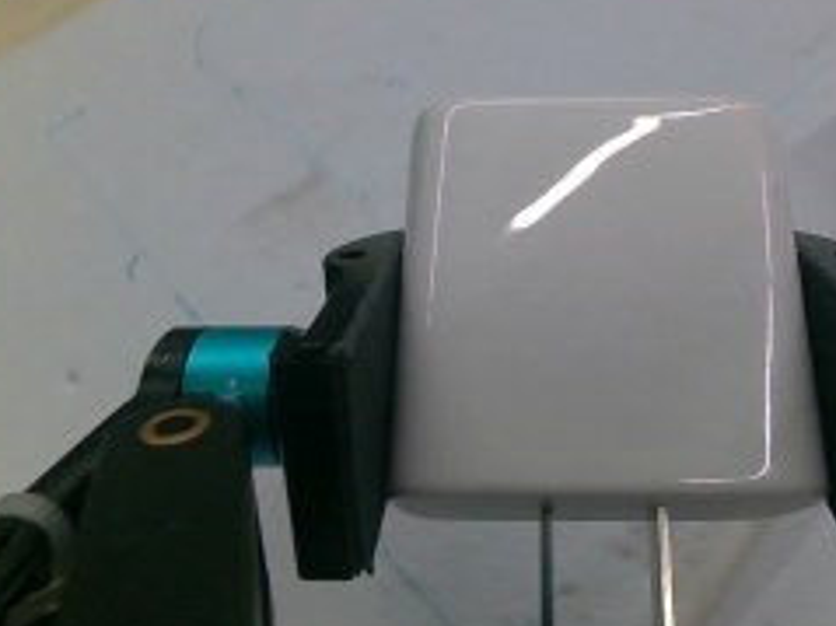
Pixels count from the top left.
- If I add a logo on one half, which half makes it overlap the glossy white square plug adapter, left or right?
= right
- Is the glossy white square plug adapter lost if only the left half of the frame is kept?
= yes
